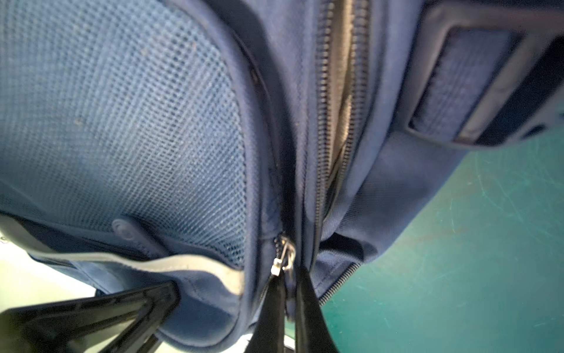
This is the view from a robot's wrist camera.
- Tell me whether the surface at (453, 290) is closer to the camera than the navy backpack at (122, 107).
- no
- Tell me whether the surface at (281, 261) is closer to the camera than the surface at (478, 196).
- yes
- Tell me whether the surface at (512, 244) is closer to the camera than the surface at (292, 299).
- no
